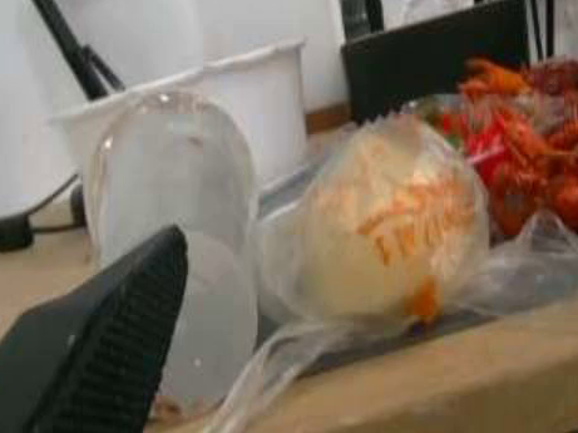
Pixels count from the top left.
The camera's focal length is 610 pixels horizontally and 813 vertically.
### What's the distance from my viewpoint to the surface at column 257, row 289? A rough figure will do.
0.24 metres.

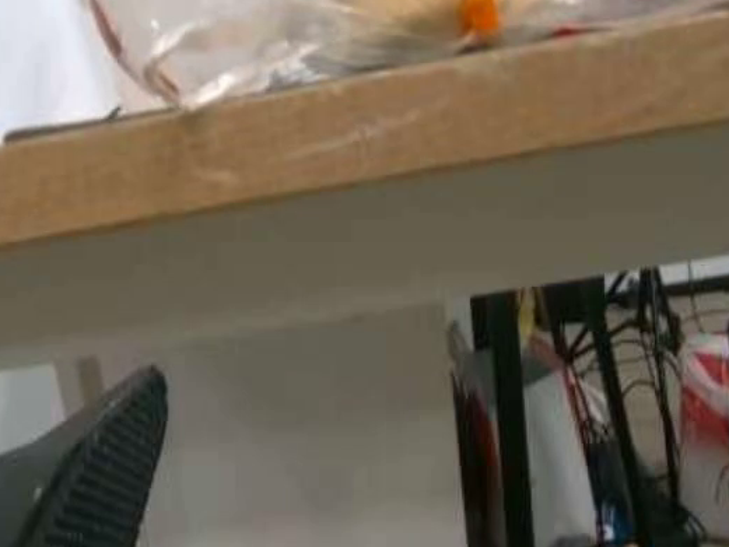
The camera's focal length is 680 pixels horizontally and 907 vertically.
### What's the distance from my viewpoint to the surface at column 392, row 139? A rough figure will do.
0.18 metres.

